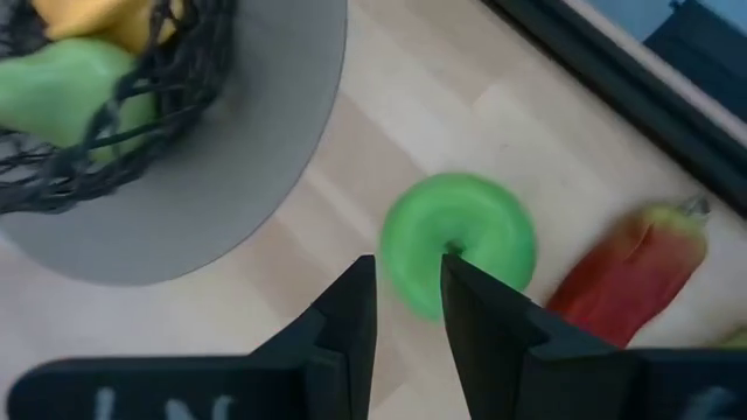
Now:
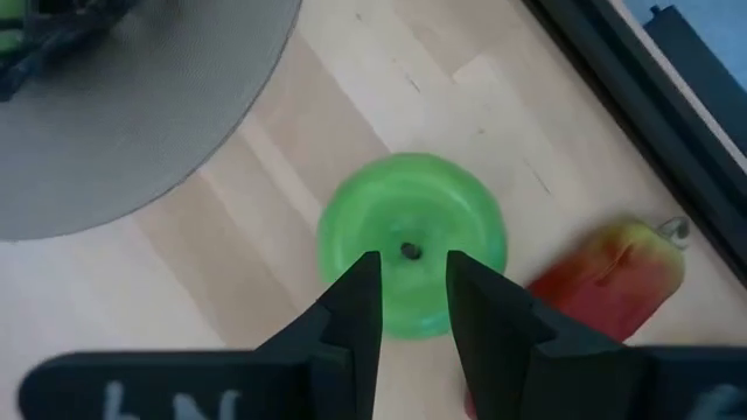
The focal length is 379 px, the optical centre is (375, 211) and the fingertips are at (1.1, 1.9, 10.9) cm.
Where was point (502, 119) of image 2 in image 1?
[520, 134]
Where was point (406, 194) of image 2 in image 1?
[445, 205]
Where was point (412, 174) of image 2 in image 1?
[447, 189]
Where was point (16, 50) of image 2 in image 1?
[145, 144]
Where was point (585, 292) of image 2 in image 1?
[615, 271]
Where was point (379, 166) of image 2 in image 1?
[420, 187]
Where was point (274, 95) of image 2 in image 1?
[329, 144]
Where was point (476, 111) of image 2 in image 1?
[497, 131]
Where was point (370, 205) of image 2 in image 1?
[417, 218]
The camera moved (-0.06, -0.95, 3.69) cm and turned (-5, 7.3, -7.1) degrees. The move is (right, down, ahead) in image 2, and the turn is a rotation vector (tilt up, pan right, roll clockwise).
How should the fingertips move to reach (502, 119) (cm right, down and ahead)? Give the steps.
Same point in image 1: (520, 134)
Lens distortion: small
Without the rotation = (520, 134) rotated by (5, -7.3, 7.1) degrees = (479, 118)
Parallax in x = 479 - 502 = -23 px
Pixels from centre = 479 - 375 = 104 px
Depth = (focal length * move right - pixels from centre * move ahead) / parallax = (379 * (-0.06) - 104 * 3.69) / (-23) = (-22.74 - 383.76) / (-23) = -406.5 / (-23) = 17.7 cm
Right of the camera = (x - centre x) * depth / focal length = (502 - 375) * 17.7 / 379 = 5.9 cm
Down from the camera = (y - centre y) * depth / focal length = (119 - 211) * 17.7 / 379 = -4.3 cm
From the fingertips = (right, down, depth) - fingertips = (5.9, -4.3, 17.7) - (1.1, 1.9, 10.9) = (4.8, -6.2, 6.8) cm
If I closed now, would that point be between the fingertips? no
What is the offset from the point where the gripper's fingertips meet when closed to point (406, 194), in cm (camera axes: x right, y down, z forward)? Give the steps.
Same point in image 1: (445, 205)
Lens distortion: small
Without the rotation = (445, 205) rotated by (5, -7.3, 7.1) degrees = (398, 178)
Parallax in y = 178 - 194 = -16 px
Pixels from centre = 178 - 211 = -33 px
Depth = (focal length * move down - pixels from centre * move ahead) / parallax = (379 * (-0.95) - (-33) * 3.69) / (-16) = (-360.05 - (-121.77)) / (-16) = -238.28 / (-16) = 14.9 cm
Right of the camera = (x - centre x) * depth / focal length = (406 - 375) * 14.9 / 379 = 1.2 cm
Down from the camera = (y - centre y) * depth / focal length = (194 - 211) * 14.9 / 379 = -0.7 cm
From the fingertips = (right, down, depth) - fingertips = (1.2, -0.7, 14.9) - (1.1, 1.9, 10.9) = (0.1, -2.6, 4.0) cm
If I closed now, would that point be between the fingertips? no
